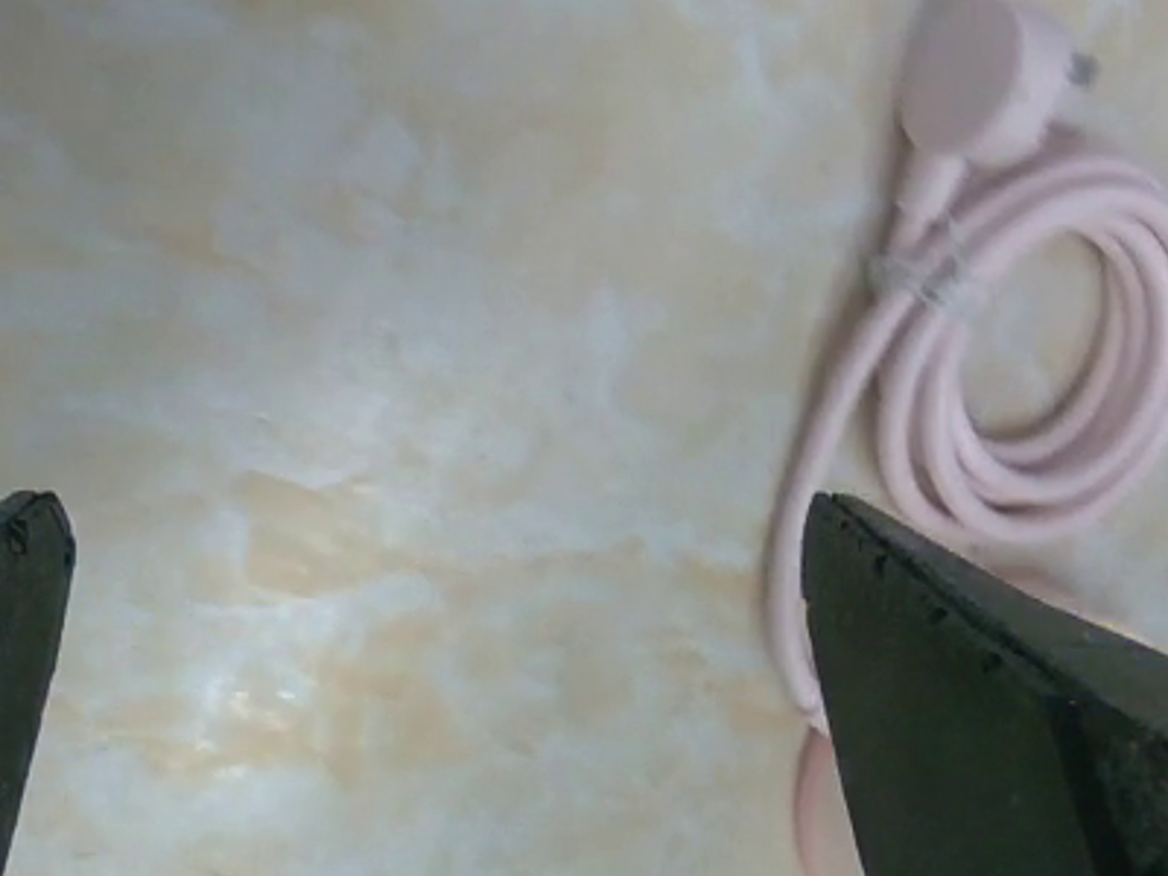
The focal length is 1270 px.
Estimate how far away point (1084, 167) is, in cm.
29.2
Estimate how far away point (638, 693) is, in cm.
30.7
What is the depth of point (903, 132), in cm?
29.7
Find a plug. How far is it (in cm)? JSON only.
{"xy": [991, 65], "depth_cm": 26.8}
